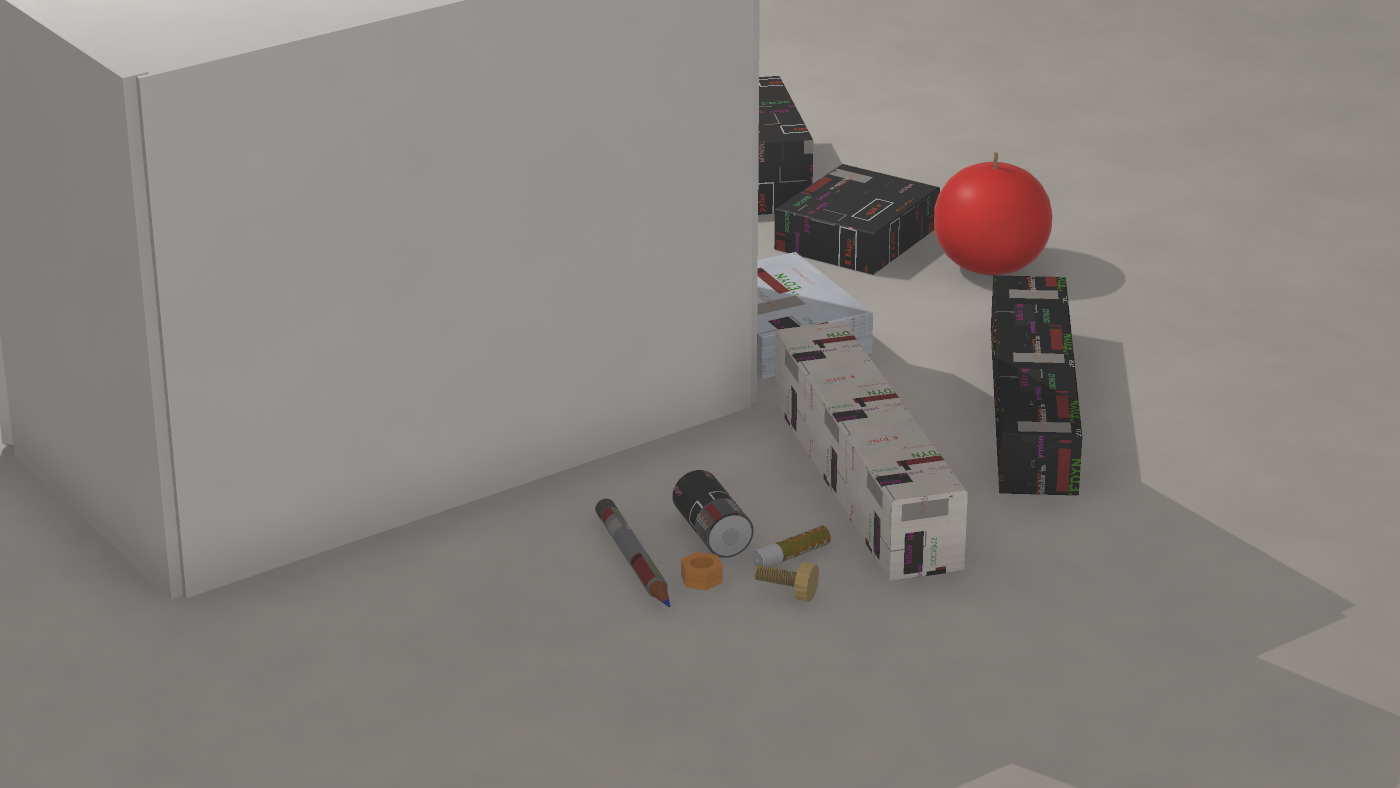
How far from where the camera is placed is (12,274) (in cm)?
162.3

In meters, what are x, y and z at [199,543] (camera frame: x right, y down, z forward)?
(-0.251, 0.075, 1.556)

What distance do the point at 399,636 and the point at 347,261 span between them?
0.188 metres

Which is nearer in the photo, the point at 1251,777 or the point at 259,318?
the point at 1251,777

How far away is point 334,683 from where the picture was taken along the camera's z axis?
4.901ft

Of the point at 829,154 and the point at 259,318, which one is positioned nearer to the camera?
the point at 259,318

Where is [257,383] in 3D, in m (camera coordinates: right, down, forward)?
(-0.220, -0.005, 1.540)

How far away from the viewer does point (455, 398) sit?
1.619 meters

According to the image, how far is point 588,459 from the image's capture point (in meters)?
1.690

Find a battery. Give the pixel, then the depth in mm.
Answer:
(791, 547), 1592 mm

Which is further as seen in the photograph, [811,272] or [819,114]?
[819,114]

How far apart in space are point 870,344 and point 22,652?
21.19 inches

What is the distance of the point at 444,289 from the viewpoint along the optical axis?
5.207 ft

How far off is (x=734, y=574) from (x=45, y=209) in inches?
15.51

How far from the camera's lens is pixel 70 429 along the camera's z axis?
161.5cm

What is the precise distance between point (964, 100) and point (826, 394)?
54.8 cm

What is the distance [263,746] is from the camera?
56.93 inches

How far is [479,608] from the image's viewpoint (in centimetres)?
155.5
